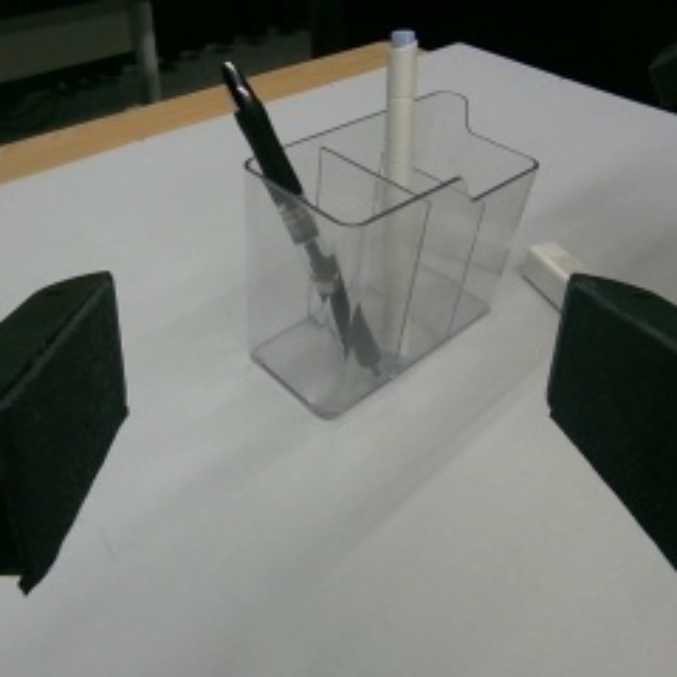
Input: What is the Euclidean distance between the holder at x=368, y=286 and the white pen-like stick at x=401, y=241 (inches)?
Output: 0.8 in
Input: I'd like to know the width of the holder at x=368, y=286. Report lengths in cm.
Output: 14.4 cm
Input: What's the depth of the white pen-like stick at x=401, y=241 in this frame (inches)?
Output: 8.9 in
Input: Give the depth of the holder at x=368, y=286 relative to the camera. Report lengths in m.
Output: 0.229 m
